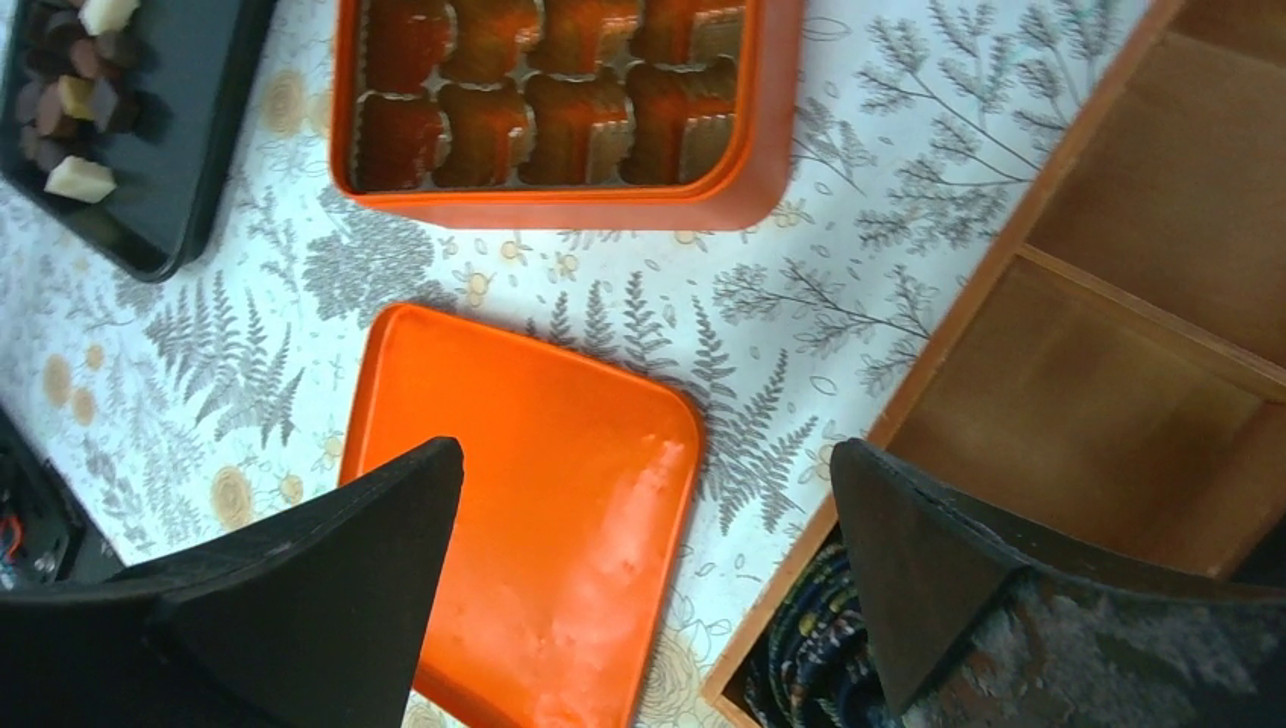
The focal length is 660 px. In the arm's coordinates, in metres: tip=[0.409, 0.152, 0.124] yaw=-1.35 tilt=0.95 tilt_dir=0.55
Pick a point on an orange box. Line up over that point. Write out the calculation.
Orange box: pixel (725, 200)
Where the gripper would land: (775, 418)
Error right in the image ≈ -0.006 m
Error up in the image ≈ 0.076 m
Image right, in the arm's axes = (cos(yaw), sin(yaw)) = (cos(-1.35), sin(-1.35)) = (0.219, -0.976)
Image up, in the arm's axes = (-sin(yaw), cos(yaw)) = (0.976, 0.219)
Move = error right * image right + error up * image up = -0.006 * (0.219, -0.976) + 0.076 * (0.976, 0.219) = (0.073, 0.022) m
Goal = tip + move = (0.409, 0.152) + (0.073, 0.022) = (0.482, 0.174) m
Distance to move = sqrt(0.073^2 + 0.022^2) = 0.076 m
Lined up already (within 0.02 m)? 0.076 >= 0.02, so no
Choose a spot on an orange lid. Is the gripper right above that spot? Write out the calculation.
Orange lid: pixel (578, 436)
Where the gripper would land: (775, 418)
Error right in the image ≈ -0.088 m
Error up in the image ≈ -0.009 m
Image right, in the arm's axes = (cos(yaw), sin(yaw)) = (cos(-1.35), sin(-1.35)) = (0.219, -0.976)
Image up, in the arm's axes = (-sin(yaw), cos(yaw)) = (0.976, 0.219)
Move = error right * image right + error up * image up = -0.088 * (0.219, -0.976) + (-0.009) * (0.976, 0.219) = (-0.028, 0.084) m
Goal = tip + move = (0.409, 0.152) + (-0.028, 0.084) = (0.381, 0.236) m
Distance to move = sqrt((-0.028)^2 + 0.084^2) = 0.089 m
Lined up (within 0.02 m)? 0.089 >= 0.02, so no
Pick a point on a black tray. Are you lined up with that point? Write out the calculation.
Black tray: pixel (149, 223)
Where the gripper would land: (775, 418)
Error right in the image ≈ -0.418 m
Error up in the image ≈ 0.120 m
Image right, in the arm's axes = (cos(yaw), sin(yaw)) = (cos(-1.35), sin(-1.35)) = (0.219, -0.976)
Image up, in the arm's axes = (-sin(yaw), cos(yaw)) = (0.976, 0.219)
Move = error right * image right + error up * image up = -0.418 * (0.219, -0.976) + 0.120 * (0.976, 0.219) = (0.026, 0.434) m
Goal = tip + move = (0.409, 0.152) + (0.026, 0.434) = (0.435, 0.586) m
Distance to move = sqrt(0.026^2 + 0.434^2) = 0.435 m
Lined up (within 0.02 m)? 0.435 >= 0.02, so no
